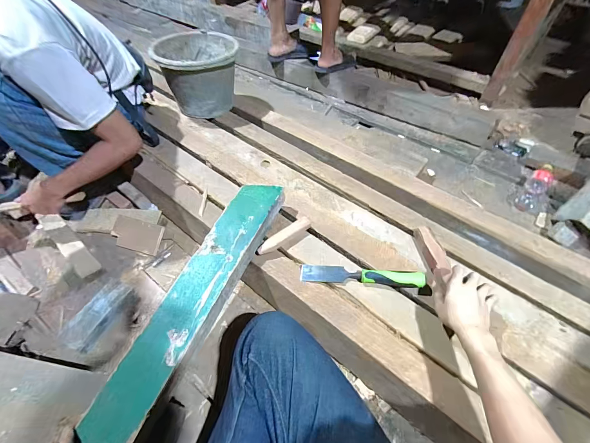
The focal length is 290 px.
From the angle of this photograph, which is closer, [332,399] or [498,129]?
[332,399]

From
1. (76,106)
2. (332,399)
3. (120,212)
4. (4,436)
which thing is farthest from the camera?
(120,212)

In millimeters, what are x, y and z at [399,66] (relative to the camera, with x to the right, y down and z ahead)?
(530, -788, 1486)

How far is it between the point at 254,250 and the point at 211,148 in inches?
18.04

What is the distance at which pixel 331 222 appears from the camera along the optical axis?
0.744m

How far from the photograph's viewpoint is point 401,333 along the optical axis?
574mm

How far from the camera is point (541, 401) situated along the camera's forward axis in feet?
1.630

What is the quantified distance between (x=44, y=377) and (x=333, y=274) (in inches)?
24.11

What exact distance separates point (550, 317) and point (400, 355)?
33.1 centimetres

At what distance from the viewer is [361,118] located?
1314 mm

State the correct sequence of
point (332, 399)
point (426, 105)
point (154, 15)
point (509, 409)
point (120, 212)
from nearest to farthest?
point (509, 409) → point (332, 399) → point (120, 212) → point (426, 105) → point (154, 15)

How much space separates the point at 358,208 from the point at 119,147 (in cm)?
64.3

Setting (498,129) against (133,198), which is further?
(498,129)

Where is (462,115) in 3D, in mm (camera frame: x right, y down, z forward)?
(648, -410, 1133)

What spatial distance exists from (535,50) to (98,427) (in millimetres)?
2245

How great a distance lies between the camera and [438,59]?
1.478 m

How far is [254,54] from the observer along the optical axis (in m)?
1.611

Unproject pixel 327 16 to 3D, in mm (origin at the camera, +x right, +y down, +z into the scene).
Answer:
(133, -835, 1194)

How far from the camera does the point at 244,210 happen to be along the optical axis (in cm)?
67.9

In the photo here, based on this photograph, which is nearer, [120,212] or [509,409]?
[509,409]

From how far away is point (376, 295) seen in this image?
0.623 metres

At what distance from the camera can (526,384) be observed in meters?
0.518

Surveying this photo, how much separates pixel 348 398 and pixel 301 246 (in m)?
0.329
